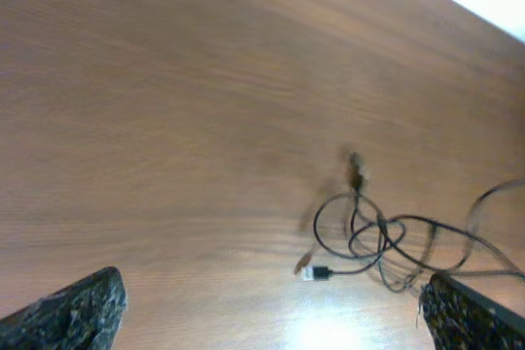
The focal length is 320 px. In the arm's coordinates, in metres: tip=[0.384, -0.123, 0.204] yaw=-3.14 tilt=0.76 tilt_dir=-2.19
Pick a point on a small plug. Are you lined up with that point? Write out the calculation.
Small plug: at (313, 272)
Where the gripper would land, going straight down: (162, 239)
Gap right in the image: about 0.165 m
Gap up in the image: about -0.039 m
Image right, in the arm's axes = (cos(yaw), sin(yaw)) = (cos(-3.14), sin(-3.14)) = (-1.000, -0.002)
Image up, in the arm's axes = (-sin(yaw), cos(yaw)) = (0.002, -1.000)
Move = gap right * image right + gap up * image up = 0.165 * (-1.000, -0.002) + (-0.039) * (0.002, -1.000) = (-0.165, 0.039) m
New position = tip + move = (0.384, -0.123) + (-0.165, 0.039) = (0.219, -0.084) m
Distance to move = sqrt((-0.165)^2 + 0.039^2) = 0.170 m
Lined up (within 0.02 m)? 0.170 >= 0.02, so no
